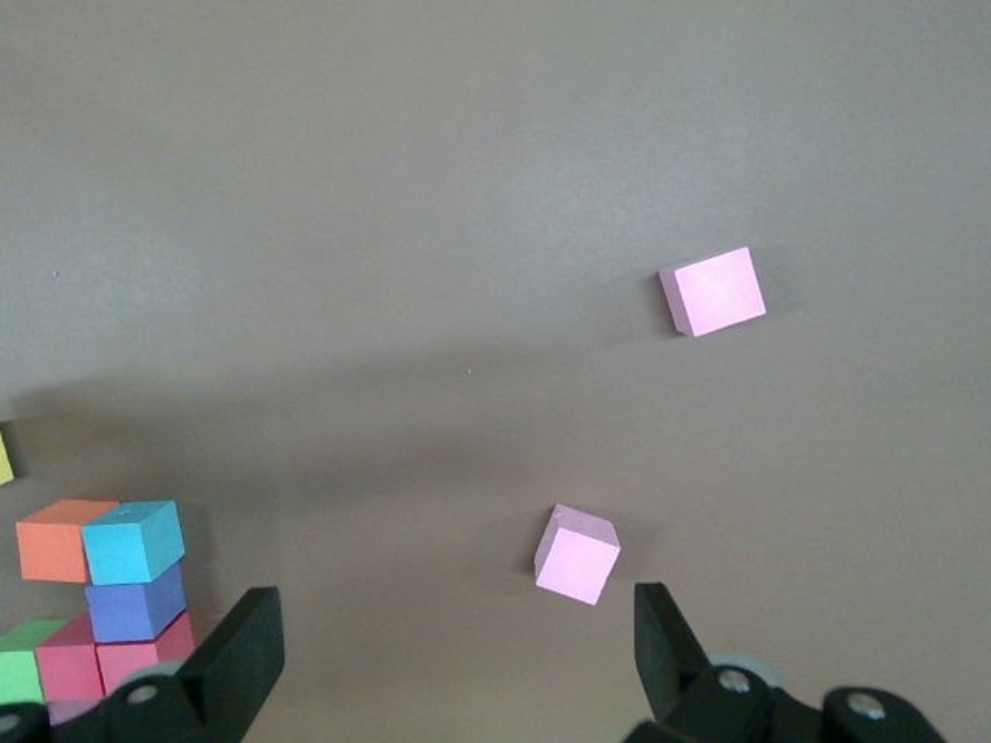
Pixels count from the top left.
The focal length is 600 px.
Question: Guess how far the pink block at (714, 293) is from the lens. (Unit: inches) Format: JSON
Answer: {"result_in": 19.5}

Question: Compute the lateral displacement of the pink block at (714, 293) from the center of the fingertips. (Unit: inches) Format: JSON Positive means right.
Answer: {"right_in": 7.6}

